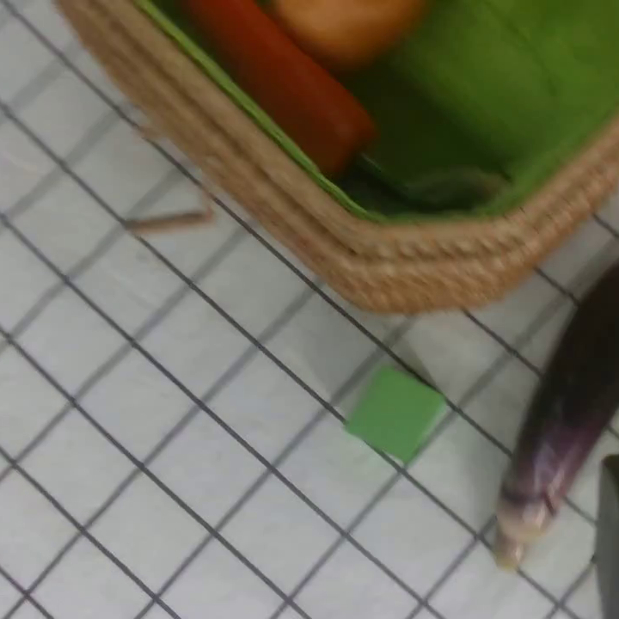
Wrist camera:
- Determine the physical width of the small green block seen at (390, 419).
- 3.2 cm
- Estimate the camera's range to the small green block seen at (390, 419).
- 34.1 cm
